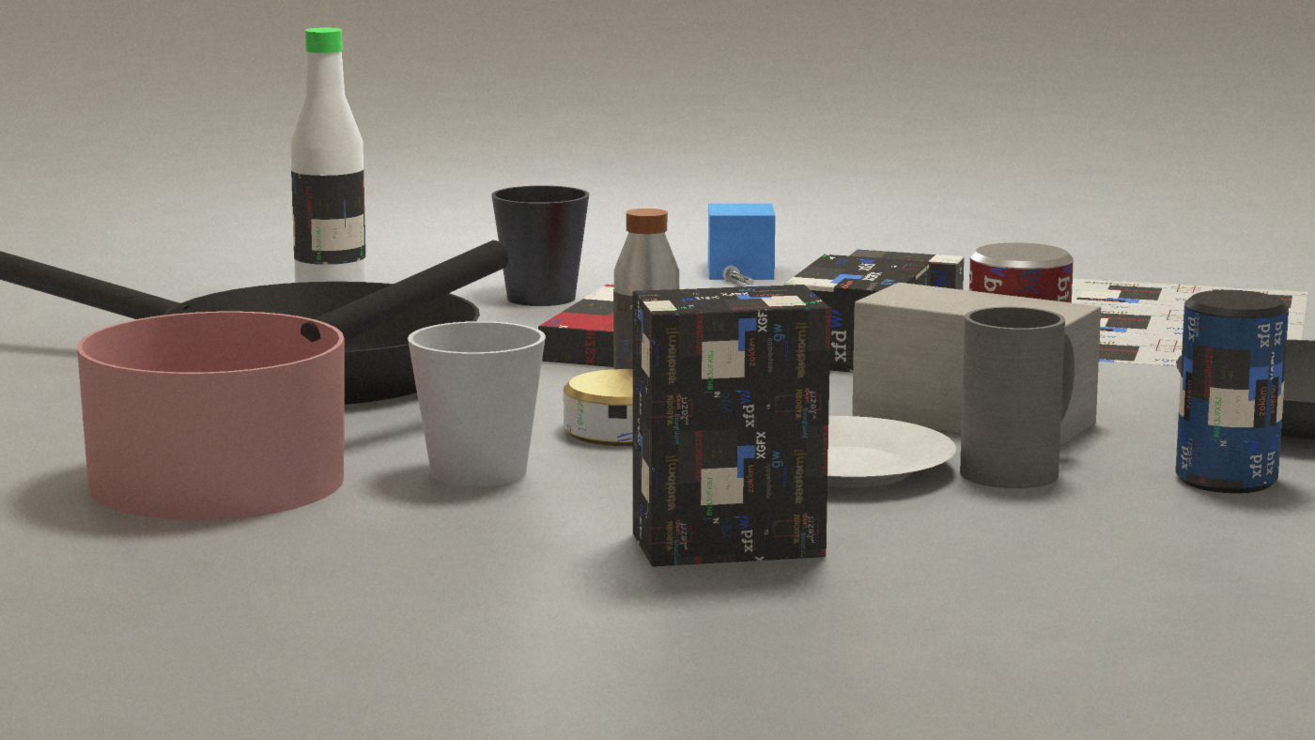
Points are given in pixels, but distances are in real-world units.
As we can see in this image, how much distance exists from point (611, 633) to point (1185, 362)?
0.47 meters

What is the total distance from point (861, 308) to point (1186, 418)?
0.849 ft

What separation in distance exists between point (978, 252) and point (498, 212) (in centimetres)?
48.1

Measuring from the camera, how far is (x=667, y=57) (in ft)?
12.38

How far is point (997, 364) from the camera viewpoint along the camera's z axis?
1.72m

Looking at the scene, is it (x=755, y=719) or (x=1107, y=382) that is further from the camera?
(x=1107, y=382)

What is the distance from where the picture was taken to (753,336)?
1.55 m

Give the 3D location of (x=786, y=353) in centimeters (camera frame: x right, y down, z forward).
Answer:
(7.6, -1.0, 155.9)

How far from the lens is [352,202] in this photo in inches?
87.06

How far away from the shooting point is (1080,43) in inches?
154.97

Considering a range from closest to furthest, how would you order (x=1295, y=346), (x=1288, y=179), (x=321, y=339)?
(x=321, y=339), (x=1295, y=346), (x=1288, y=179)

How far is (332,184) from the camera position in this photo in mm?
2198

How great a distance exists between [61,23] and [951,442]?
8.788ft

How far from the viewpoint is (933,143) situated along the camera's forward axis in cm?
306.2

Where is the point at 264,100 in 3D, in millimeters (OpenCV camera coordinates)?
(-496, -340, 3366)

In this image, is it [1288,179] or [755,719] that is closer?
[755,719]

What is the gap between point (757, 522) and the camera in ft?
5.19
